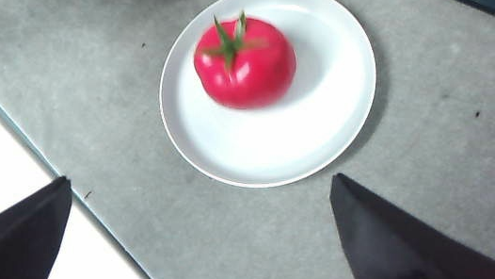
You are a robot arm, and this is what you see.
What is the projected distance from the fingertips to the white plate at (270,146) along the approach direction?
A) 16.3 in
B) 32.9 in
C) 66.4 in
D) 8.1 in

D

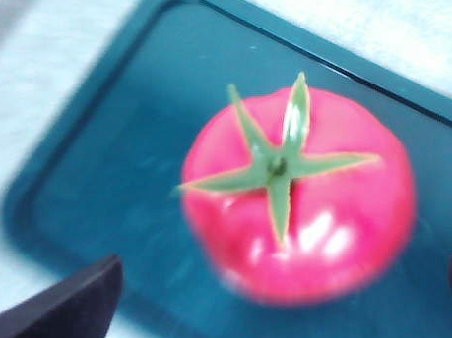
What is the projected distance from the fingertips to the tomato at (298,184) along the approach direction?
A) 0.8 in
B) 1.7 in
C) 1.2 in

A

